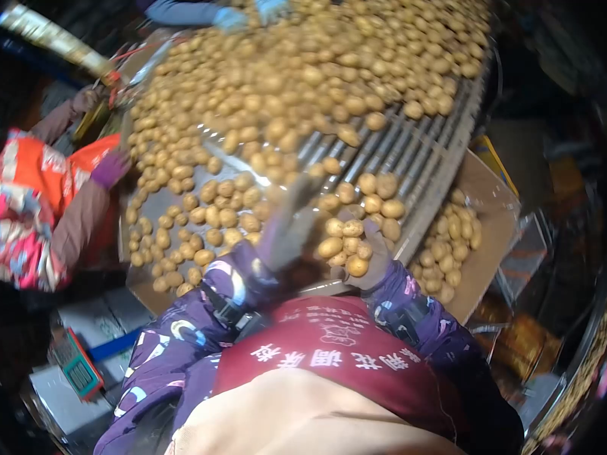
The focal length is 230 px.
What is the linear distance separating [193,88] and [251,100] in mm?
209

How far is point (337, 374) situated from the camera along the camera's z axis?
16.0 cm

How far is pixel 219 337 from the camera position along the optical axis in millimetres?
288

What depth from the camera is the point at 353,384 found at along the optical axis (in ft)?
0.500

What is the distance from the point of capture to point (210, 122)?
0.524 meters

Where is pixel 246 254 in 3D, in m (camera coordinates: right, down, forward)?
(-0.079, 0.037, 0.316)

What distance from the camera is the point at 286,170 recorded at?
1.696 ft

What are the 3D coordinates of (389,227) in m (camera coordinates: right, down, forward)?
(0.183, 0.000, 0.472)

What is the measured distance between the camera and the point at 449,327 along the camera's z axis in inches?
11.80

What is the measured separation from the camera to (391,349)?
0.214m

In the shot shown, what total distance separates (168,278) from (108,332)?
1.774 feet

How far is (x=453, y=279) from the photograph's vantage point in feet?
1.860

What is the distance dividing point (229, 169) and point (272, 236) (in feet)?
1.042

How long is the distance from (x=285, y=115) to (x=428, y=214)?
1.236 feet

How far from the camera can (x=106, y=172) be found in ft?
1.414

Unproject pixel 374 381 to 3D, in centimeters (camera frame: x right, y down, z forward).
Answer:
(6.1, 12.7, 15.7)

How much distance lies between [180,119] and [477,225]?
905mm
